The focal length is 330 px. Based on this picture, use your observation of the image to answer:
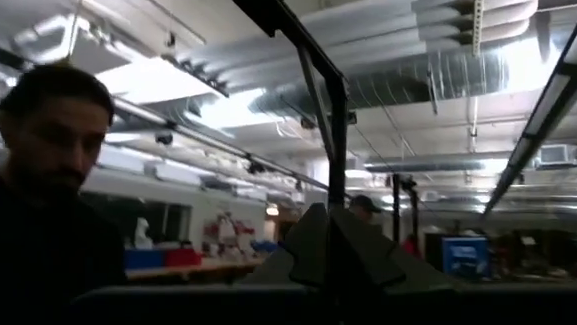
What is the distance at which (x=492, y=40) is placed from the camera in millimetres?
2097

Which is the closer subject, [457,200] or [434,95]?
[434,95]

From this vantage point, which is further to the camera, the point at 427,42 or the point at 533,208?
the point at 533,208

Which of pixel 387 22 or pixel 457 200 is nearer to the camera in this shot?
pixel 387 22

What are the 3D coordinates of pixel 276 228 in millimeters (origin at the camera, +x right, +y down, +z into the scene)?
(-194, 1075, 5306)

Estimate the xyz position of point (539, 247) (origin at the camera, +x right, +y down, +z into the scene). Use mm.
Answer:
(3525, 1195, 4397)

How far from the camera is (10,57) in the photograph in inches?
103.14

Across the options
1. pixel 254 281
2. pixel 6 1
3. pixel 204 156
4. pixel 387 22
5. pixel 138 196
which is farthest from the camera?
pixel 204 156

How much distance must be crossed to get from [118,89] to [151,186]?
1.976 m

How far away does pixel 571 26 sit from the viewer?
2.074 metres

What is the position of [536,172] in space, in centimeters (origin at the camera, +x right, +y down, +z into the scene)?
(374.5, 15.1, 473.2)

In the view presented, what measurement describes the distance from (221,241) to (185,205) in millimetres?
758

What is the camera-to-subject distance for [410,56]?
7.648ft

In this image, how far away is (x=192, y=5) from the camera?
220.5 cm

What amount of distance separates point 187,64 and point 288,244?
2907mm

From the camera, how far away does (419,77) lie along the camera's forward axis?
8.327ft

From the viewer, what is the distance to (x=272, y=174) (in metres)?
5.327

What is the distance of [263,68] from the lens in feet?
8.796

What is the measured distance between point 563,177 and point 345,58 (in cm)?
439.3

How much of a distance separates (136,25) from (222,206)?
10.484 feet

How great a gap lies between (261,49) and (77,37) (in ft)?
4.306

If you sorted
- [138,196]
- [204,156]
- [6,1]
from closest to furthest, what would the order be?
[6,1] < [138,196] < [204,156]

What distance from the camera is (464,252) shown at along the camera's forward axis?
3048 millimetres
